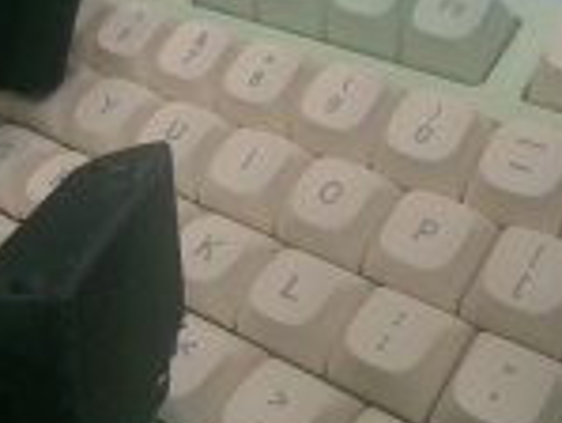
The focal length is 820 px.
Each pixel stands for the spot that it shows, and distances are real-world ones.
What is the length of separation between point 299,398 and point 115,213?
51mm

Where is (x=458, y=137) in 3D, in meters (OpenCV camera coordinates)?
(0.030, -0.013, 0.138)

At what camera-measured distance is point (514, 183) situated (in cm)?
13.0

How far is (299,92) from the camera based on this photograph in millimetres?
158

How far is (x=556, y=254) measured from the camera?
12.2cm

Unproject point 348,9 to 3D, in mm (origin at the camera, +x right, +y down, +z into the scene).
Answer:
(14, -41, 164)

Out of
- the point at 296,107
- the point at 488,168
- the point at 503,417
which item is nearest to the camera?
the point at 503,417

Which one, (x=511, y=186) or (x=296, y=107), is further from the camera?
(x=296, y=107)

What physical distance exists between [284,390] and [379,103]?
56mm

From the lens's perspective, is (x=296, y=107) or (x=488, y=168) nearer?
(x=488, y=168)

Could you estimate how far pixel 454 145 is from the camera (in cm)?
13.7

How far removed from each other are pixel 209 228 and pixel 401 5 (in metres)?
0.059

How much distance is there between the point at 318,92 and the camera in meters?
0.154

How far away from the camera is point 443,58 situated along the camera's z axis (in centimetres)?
15.5

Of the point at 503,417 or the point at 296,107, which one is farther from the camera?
the point at 296,107

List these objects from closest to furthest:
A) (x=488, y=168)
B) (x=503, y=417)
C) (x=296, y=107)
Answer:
(x=503, y=417), (x=488, y=168), (x=296, y=107)

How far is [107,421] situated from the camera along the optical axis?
76 millimetres

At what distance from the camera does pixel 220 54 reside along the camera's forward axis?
168 mm

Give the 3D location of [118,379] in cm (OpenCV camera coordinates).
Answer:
(-1.5, 1.6, 7.9)

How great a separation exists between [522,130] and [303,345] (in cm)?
5.1

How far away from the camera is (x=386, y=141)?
14.3 centimetres

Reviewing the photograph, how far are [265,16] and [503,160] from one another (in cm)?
7.1

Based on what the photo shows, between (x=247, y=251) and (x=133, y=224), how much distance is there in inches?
2.21
